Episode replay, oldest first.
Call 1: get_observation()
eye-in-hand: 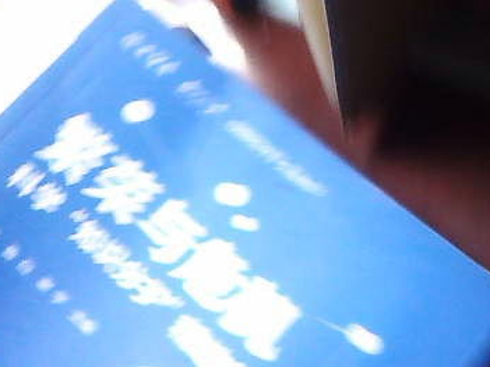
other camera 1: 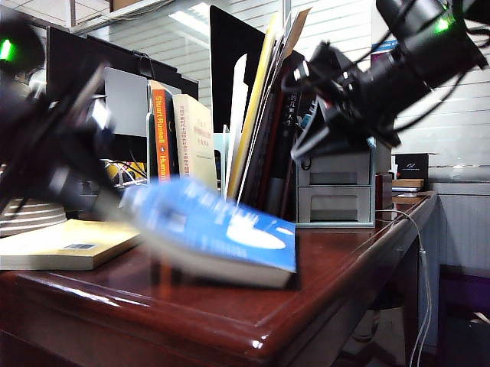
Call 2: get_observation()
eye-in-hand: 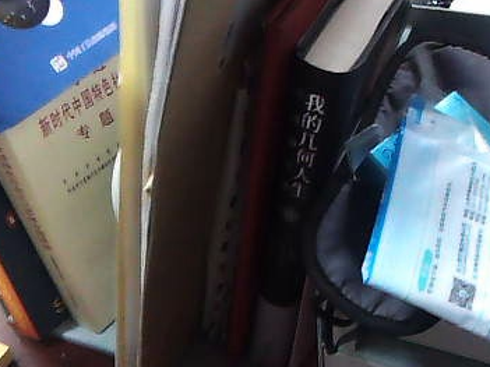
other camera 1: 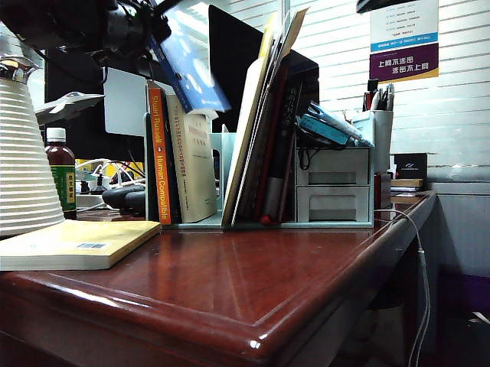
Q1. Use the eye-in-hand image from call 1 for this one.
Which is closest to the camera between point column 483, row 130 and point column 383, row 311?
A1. point column 383, row 311

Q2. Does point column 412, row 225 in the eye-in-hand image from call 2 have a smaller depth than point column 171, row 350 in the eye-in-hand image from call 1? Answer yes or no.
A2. no

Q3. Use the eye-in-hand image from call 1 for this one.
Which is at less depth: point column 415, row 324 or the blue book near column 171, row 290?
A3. point column 415, row 324

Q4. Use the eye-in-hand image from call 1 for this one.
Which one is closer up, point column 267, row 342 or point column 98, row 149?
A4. point column 267, row 342

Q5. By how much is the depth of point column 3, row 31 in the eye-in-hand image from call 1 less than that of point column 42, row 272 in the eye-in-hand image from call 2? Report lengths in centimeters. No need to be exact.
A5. 8 cm

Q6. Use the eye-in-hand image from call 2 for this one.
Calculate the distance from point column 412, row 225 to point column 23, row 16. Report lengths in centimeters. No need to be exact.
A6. 22 cm

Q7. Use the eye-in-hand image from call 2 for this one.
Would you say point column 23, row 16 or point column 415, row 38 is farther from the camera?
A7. point column 415, row 38

